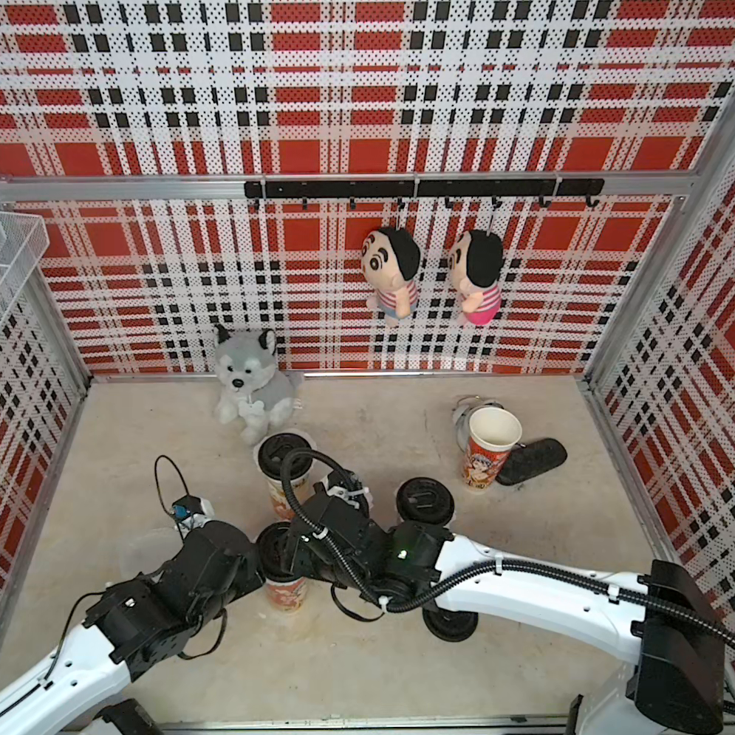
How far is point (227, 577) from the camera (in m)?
0.592
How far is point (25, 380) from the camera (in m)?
1.057
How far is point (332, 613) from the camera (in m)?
0.889
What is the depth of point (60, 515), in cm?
101.3
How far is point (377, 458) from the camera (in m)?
1.115
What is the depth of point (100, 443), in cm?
114.4
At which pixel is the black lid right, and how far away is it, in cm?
(429, 495), 82.3 cm
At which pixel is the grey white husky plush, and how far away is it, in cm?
(257, 391), 105.0 cm
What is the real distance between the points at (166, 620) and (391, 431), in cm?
69.5
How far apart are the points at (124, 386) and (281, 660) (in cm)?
72.2
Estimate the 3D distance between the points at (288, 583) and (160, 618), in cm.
25.4
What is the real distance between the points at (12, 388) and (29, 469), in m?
0.166
